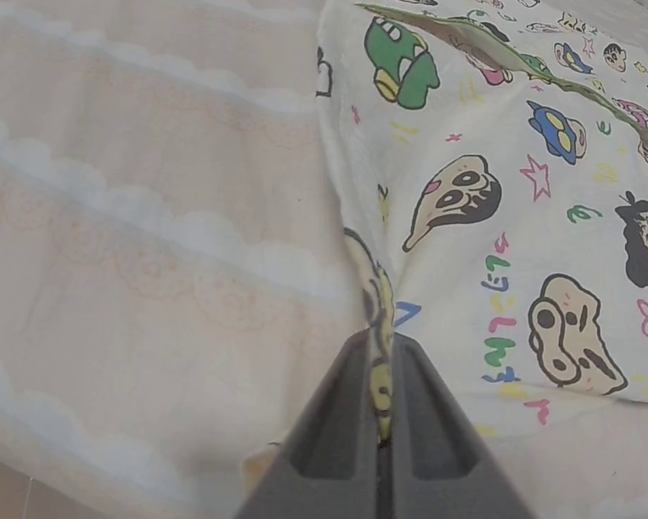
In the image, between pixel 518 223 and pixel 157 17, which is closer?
pixel 518 223

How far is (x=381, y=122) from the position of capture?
0.14 metres

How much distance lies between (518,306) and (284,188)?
0.10 m

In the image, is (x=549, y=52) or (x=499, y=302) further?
(x=549, y=52)

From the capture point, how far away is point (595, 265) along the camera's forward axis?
13.2 centimetres

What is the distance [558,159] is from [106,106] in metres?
0.22

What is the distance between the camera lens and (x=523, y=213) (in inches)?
5.34

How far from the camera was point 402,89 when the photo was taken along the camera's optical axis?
5.54 inches

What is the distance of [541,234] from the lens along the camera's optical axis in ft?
0.44

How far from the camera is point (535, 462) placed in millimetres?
103

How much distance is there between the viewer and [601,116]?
18.5cm

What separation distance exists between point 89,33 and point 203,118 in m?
0.10

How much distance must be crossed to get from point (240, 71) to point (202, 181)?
0.07 m

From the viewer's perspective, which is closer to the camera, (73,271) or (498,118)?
(73,271)

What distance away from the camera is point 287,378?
115 mm

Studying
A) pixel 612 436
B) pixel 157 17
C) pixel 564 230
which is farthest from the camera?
pixel 157 17

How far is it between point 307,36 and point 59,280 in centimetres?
17.8

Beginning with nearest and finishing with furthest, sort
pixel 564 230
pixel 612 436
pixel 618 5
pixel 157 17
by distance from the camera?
pixel 612 436 < pixel 564 230 < pixel 157 17 < pixel 618 5

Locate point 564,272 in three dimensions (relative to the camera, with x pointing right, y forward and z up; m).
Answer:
(0.093, 0.127, -0.010)

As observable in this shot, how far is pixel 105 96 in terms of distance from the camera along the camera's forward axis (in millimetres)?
146

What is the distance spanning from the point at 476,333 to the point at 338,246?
5.5 centimetres

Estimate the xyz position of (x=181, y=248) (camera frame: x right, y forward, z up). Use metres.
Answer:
(-0.049, 0.125, 0.002)

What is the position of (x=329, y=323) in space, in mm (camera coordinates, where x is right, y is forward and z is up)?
(2, 122, -21)
